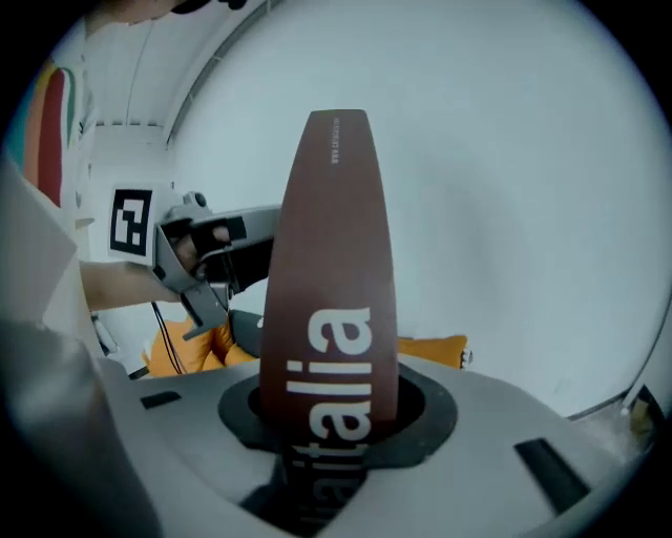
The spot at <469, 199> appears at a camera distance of 300 millimeters.
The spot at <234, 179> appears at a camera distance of 654 millimeters.
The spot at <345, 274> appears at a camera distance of 64 millimeters.
